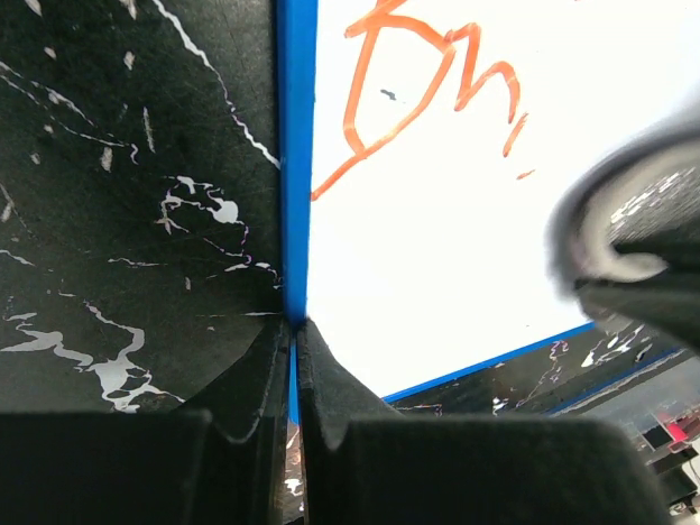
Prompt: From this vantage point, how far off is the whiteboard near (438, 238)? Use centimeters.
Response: That's 14.5cm.

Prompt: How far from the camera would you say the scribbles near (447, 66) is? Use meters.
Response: I'd say 0.101m.

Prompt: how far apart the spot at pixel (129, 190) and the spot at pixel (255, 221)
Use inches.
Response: 1.2in or so.

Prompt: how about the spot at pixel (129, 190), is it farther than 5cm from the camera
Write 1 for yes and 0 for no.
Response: 1

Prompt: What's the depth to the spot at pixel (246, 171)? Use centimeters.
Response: Close to 10.1cm.

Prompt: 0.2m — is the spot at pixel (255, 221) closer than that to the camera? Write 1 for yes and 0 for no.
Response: 1

